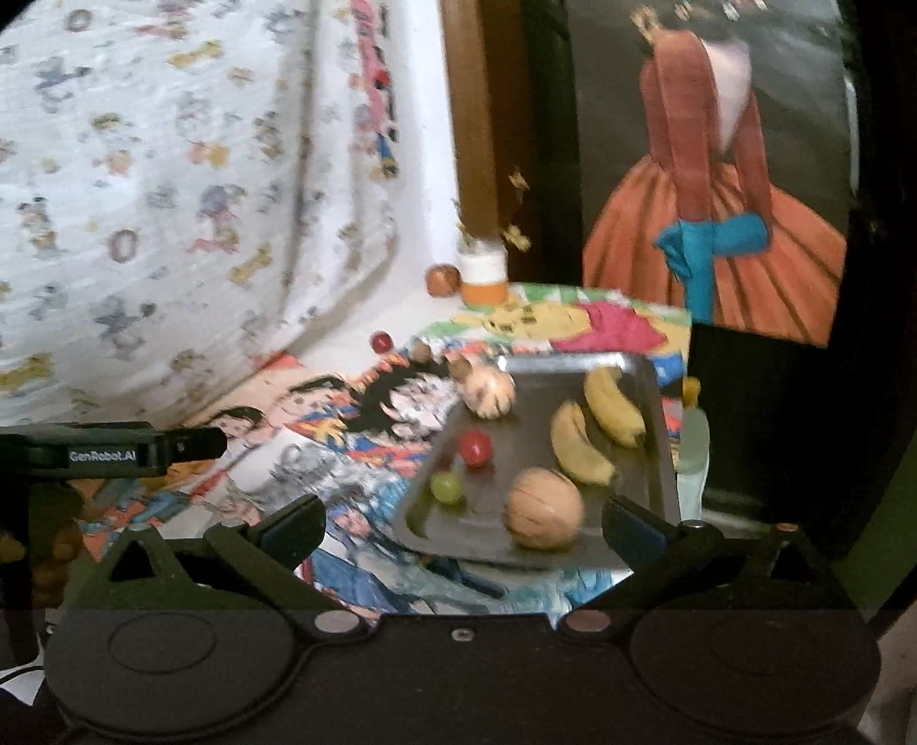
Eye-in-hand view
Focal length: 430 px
Select the object that is smaller in real life: the red fruit seen at (475, 449) or the large striped melon.
the red fruit
To get to the metal tray seen at (653, 401), must the green grape move right or left in the picture?
right
In terms of the image's left and right, which way does the metal tray seen at (653, 401) go to reach the smaller round fruit seen at (489, 391)?
left
With respect to the image's vertical axis, is the large striped melon displaced down or up from the painted poster?
down
Direction check: does moving the red fruit seen at (475, 449) to the painted poster mean going left or right in the image?
right
The smaller round fruit seen at (489, 391) doesn't move. Which direction in the frame, up or down, does the painted poster have to travel to reach it?
down
